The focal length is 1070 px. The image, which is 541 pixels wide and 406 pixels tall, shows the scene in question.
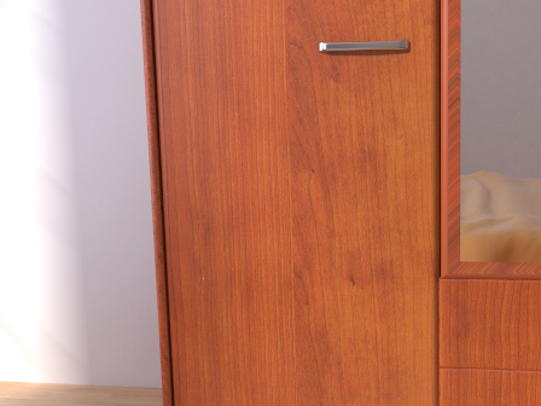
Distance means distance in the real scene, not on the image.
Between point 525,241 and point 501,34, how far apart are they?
413 millimetres

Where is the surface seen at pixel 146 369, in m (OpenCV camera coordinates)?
(-0.34, 0.45, 2.91)

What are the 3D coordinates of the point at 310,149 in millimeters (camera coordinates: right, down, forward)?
(84, -111, 2238)

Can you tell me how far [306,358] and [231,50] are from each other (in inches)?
26.6

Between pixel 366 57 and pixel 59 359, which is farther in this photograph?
pixel 59 359

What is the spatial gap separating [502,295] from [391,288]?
0.75 ft

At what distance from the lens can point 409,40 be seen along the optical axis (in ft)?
7.08

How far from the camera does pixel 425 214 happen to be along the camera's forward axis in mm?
2204

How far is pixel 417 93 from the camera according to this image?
85.4 inches

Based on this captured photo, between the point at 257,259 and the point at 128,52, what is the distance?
773mm

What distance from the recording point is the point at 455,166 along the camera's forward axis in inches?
85.6

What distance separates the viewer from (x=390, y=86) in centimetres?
218

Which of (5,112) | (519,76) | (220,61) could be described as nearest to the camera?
(519,76)

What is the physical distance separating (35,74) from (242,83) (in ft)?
2.70

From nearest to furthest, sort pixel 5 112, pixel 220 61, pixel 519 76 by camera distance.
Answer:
pixel 519 76
pixel 220 61
pixel 5 112

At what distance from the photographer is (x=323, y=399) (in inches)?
91.2

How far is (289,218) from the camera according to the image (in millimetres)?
2270

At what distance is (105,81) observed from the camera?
9.21ft

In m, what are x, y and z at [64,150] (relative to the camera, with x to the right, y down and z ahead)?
(-0.55, -0.14, 2.86)

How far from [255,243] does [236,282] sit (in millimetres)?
98

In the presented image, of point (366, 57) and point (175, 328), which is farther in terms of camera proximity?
point (175, 328)

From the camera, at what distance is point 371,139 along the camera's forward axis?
2.21 meters
